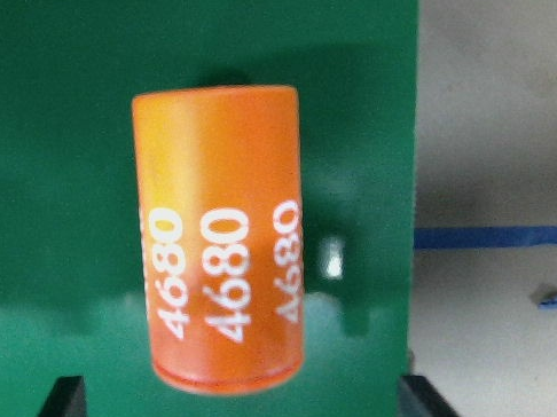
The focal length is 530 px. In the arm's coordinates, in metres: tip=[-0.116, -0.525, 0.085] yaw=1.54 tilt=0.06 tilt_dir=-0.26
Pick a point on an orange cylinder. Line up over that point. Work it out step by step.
Orange cylinder: pixel (219, 240)
Going straight down, the gripper lands at: (239, 354)
Error right in the image ≈ -0.008 m
Error up in the image ≈ 0.050 m
Image right, in the arm's axes = (cos(yaw), sin(yaw)) = (cos(1.54), sin(1.54)) = (0.031, 1.000)
Image up, in the arm's axes = (-sin(yaw), cos(yaw)) = (-1.000, 0.031)
Move = error right × image right + error up × image up = -0.008 × (0.031, 1.000) + 0.050 × (-1.000, 0.031) = (-0.050, -0.006) m
Target = tip + move = (-0.116, -0.525) + (-0.050, -0.006) = (-0.166, -0.531) m
Length of the move = √((-0.050)² + (-0.006)²) = 0.050 m
Already lined up (within 0.02 m)? 0.050 ≥ 0.02, so no
